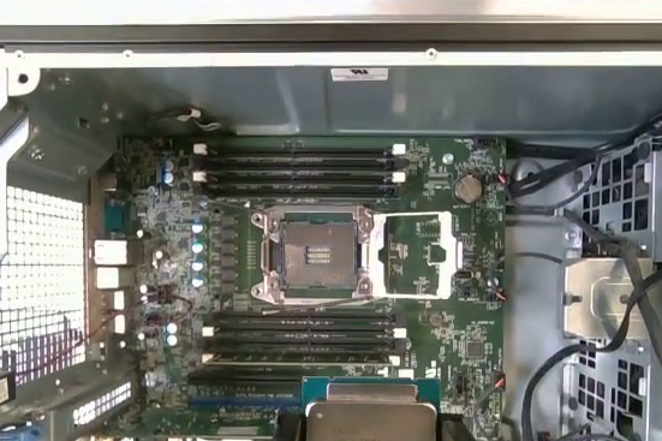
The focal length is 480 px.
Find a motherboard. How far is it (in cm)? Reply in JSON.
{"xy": [297, 258], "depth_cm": 36.5}
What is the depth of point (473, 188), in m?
0.358
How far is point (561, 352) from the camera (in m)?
0.359
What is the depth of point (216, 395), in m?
0.371
